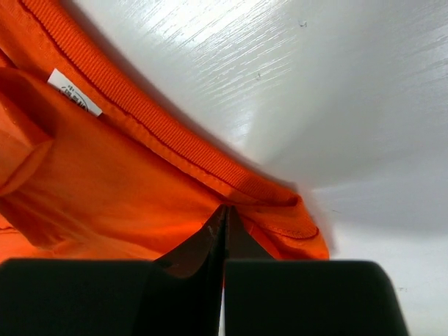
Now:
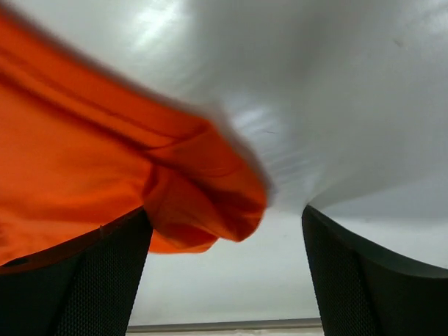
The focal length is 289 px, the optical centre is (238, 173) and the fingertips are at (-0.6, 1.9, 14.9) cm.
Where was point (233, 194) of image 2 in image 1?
[298, 250]
